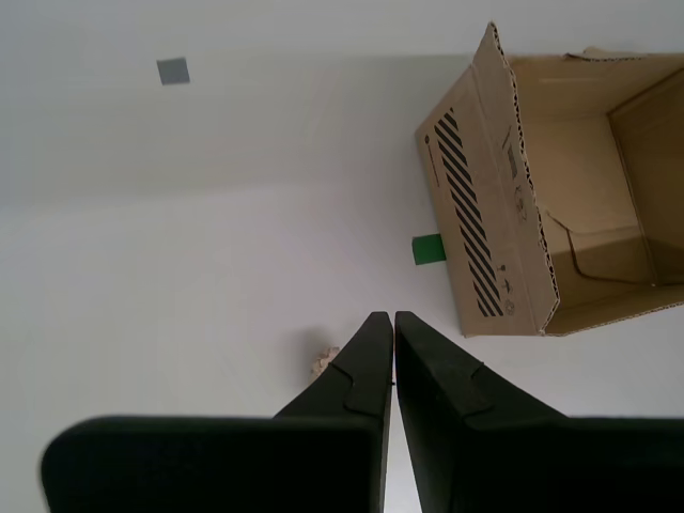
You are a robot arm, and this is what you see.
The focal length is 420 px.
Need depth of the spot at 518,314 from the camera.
The spot at 518,314 appears at a camera distance of 28.6 centimeters.
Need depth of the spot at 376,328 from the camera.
The spot at 376,328 appears at a camera distance of 9.4 centimeters.
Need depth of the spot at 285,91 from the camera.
The spot at 285,91 appears at a camera distance of 36.6 centimeters.
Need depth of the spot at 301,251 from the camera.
The spot at 301,251 appears at a camera distance of 34.9 centimeters.
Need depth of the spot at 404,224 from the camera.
The spot at 404,224 appears at a camera distance of 37.5 centimeters.
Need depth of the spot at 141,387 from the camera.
The spot at 141,387 appears at a camera distance of 30.5 centimeters.
